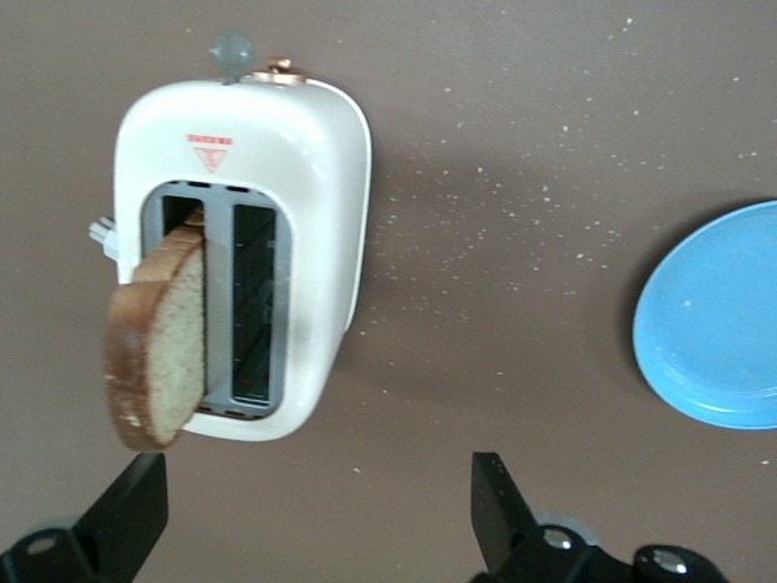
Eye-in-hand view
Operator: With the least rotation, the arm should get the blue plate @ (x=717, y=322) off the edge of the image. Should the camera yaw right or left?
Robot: left
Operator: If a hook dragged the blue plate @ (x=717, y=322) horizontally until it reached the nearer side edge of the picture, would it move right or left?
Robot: right
